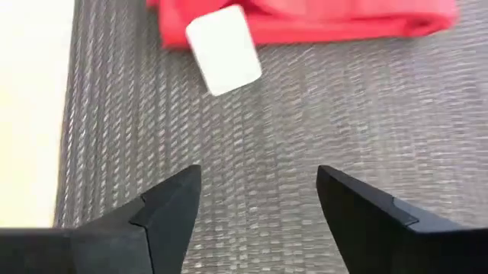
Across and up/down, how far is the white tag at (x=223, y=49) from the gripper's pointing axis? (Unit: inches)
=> Left by 1.0 in, then up by 2.1 in
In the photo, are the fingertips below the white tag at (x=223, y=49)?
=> Yes
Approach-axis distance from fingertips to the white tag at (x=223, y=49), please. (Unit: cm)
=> About 9.2 cm
